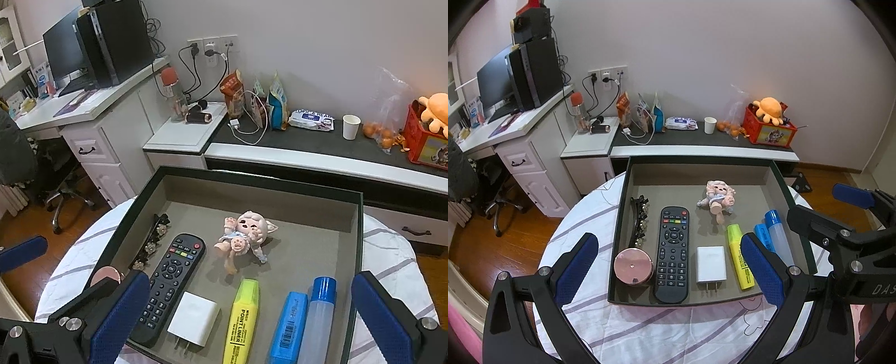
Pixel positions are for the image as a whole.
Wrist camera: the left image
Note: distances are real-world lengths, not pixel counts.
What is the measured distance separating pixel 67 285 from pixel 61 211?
1589 mm

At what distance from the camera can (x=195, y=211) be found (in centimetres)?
34.4

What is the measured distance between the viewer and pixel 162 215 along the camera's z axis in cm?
33.3

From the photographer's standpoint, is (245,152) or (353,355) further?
(245,152)

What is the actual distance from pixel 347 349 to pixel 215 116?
1.050 meters

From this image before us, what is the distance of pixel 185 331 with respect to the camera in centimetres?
20.6

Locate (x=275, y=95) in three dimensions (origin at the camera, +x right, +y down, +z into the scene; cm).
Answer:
(19.4, -34.5, 89.2)

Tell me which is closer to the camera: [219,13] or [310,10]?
[310,10]

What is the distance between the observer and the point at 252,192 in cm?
30.9

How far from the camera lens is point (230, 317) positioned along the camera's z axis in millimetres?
218

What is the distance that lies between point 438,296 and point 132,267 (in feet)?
3.961

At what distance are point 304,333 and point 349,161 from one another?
0.748 metres

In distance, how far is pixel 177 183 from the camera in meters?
0.349

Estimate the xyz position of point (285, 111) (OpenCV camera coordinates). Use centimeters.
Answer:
(25.2, -29.9, 96.2)

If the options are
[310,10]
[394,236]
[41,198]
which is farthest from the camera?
[41,198]

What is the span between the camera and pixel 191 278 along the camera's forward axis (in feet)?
0.887

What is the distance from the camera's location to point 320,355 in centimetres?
16.7
